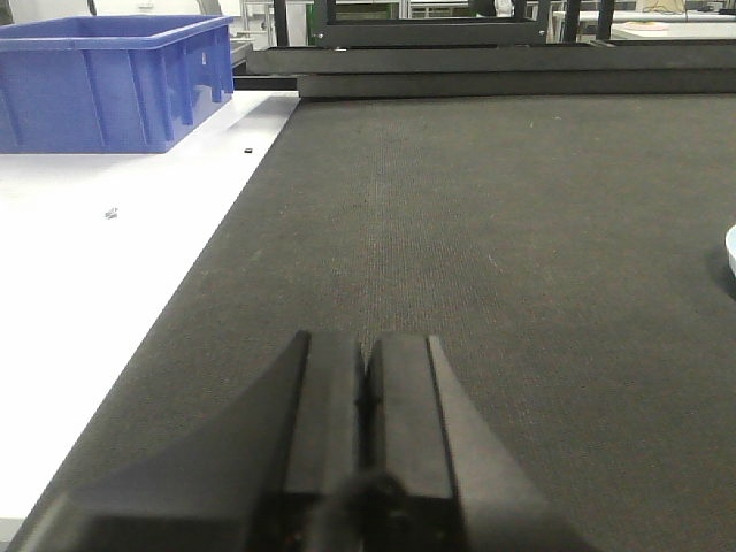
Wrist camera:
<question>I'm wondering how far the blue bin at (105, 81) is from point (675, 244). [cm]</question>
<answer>73.2 cm</answer>
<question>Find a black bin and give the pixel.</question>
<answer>not visible</answer>
